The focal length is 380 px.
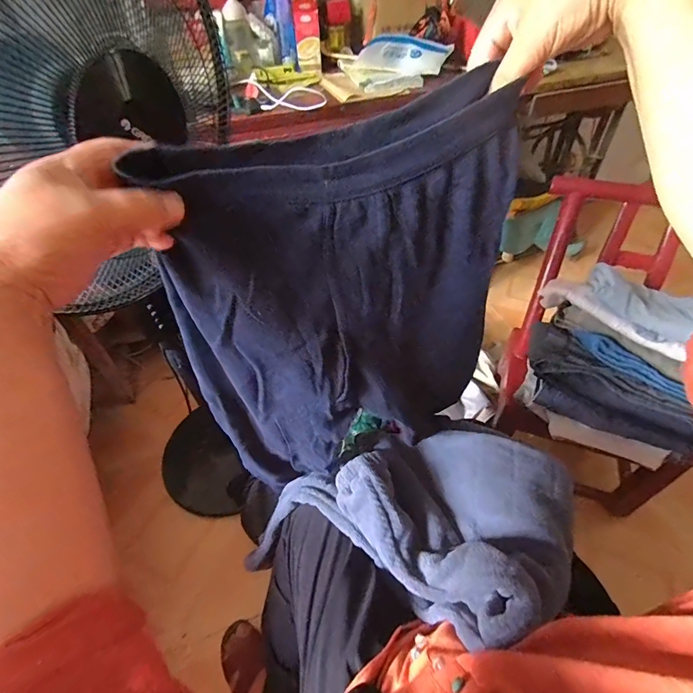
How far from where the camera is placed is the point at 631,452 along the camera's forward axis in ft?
2.361

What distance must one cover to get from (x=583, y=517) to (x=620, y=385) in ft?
1.624

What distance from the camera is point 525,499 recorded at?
508 mm

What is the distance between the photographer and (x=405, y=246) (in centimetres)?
36.1

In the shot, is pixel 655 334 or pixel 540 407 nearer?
pixel 655 334

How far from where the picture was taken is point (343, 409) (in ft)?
1.534

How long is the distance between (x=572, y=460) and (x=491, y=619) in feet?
2.543

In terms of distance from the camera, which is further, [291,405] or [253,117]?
[253,117]

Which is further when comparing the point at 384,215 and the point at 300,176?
the point at 384,215

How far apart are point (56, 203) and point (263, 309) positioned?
0.571 ft

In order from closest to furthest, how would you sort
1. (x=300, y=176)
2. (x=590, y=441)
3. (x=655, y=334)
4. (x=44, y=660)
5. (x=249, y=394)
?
(x=44, y=660), (x=300, y=176), (x=249, y=394), (x=655, y=334), (x=590, y=441)

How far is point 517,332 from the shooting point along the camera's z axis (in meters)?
0.945

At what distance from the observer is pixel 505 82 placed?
311mm

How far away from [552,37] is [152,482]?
1.286 metres

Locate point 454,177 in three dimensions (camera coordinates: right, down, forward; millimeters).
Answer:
(97, -152, 341)

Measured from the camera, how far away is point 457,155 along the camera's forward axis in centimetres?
33.1

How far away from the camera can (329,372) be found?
418 mm

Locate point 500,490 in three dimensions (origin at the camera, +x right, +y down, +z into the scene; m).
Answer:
(0.210, 0.197, 0.519)

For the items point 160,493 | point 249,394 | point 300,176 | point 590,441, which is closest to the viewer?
point 300,176

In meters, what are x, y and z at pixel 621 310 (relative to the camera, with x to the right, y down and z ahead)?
(0.465, -0.060, 0.643)

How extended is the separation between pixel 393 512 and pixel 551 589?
0.635 ft

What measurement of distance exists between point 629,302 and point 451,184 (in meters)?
0.482

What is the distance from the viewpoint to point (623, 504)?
0.928 metres
